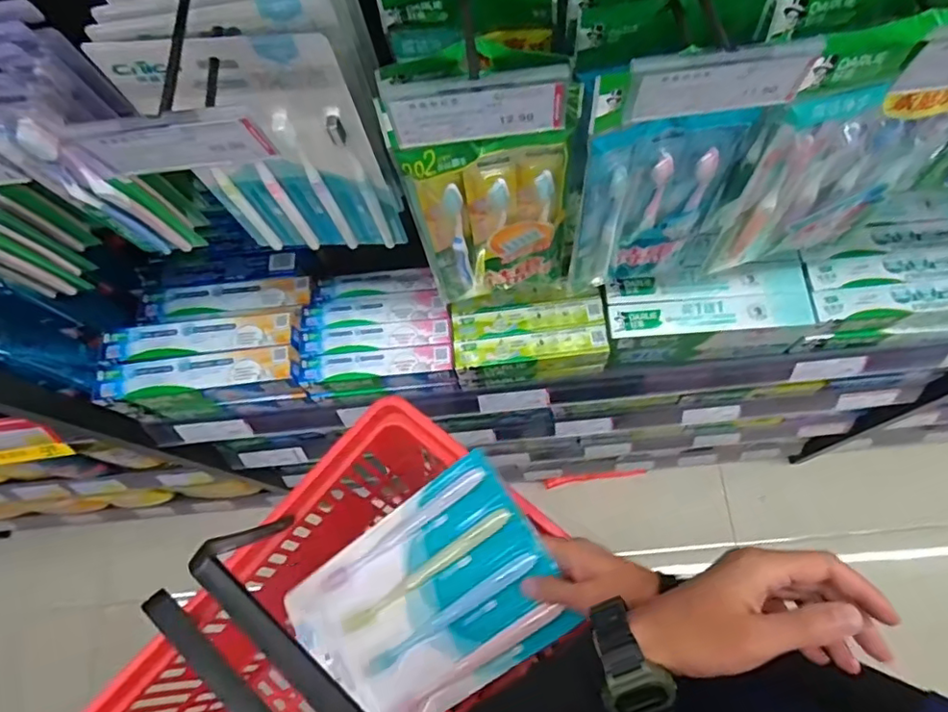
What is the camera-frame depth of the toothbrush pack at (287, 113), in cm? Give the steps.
Opposite edges: (83, 45), (407, 239)
True size parallel to the image plane ~ 32.0 cm
Size in pixels = sqrt((407 - 83)**2 + (239 - 45)**2) = 378 px
Focal length ~ 570 px
Distance from the camera = focal length * true size / size in pixels = 570 * 32.0 / 378 = 48.3 cm
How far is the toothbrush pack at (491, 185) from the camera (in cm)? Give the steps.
Opposite edges: (577, 84), (448, 301)
True size parallel to the image plane ~ 22.3 cm
Size in pixels = sqrt((577 - 448)**2 + (301 - 84)**2) = 252 px
Distance from the camera = focal length * true size / size in pixels = 570 * 22.3 / 252 = 50.4 cm
